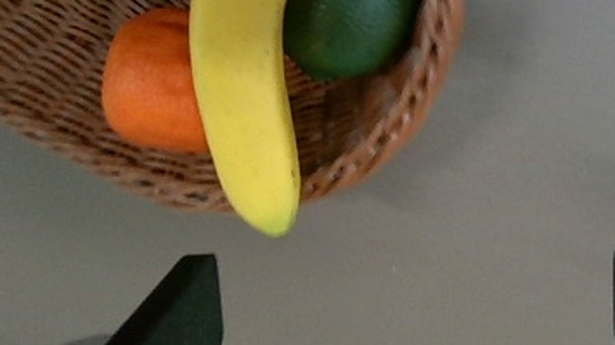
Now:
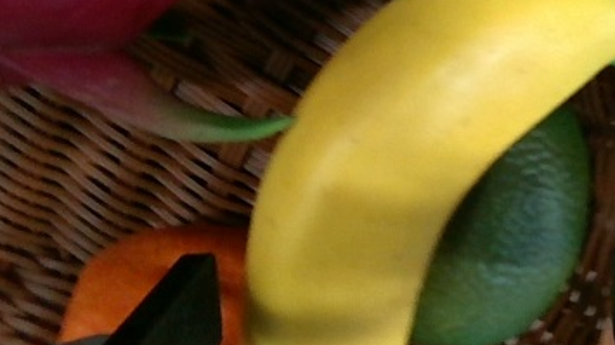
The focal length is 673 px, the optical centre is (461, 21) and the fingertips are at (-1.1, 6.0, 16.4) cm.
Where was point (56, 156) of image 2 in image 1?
out of view
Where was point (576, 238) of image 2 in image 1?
[396, 3]
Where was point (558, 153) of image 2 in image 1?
out of view
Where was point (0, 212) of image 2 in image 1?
[81, 10]
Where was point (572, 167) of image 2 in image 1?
out of view
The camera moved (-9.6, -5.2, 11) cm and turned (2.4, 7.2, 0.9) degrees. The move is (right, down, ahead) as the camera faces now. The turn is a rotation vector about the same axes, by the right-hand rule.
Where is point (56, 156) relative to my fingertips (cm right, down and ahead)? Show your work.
Match in image 1: out of view, so can't triangulate
Estimated depth ≈ 21.8 cm
Right of the camera ≈ -13.3 cm
Down from the camera ≈ 4.4 cm
Offset = (right, down, depth) - fingertips = (-13.3, 4.4, 21.8) - (-1.1, 6.0, 16.4) = (-12.2, -1.6, 5.4) cm
Between the fingers? no
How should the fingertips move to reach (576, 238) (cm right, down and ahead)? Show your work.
Match in image 1: (396, 3)
Lens distortion: small
Without the rotation = (396, 3) rotated by (-2.4, -7.2, -0.9) degrees = (309, 33)
Shift in x = 309 - 576 = -267 px
Pixels from centre = 309 - 461 = -152 px
Depth = (focal length * move right - pixels from centre * move ahead) / shift = (673 * (-9.6) - (-152) * 11) / (-267) = (-6460.8 - (-1672)) / (-267) = -4788.8 / (-267) = 17.9 cm
Right of the camera = (x - centre x) * depth / focal length = (576 - 461) * 17.9 / 673 = 3.1 cm
Down from the camera = (y - centre y) * depth / focal length = (238 - 21) * 17.9 / 673 = 5.8 cm
Offset = (right, down, depth) - fingertips = (3.1, 5.8, 17.9) - (-1.1, 6.0, 16.4) = (4.2, -0.2, 1.5) cm
Between the fingers? maybe
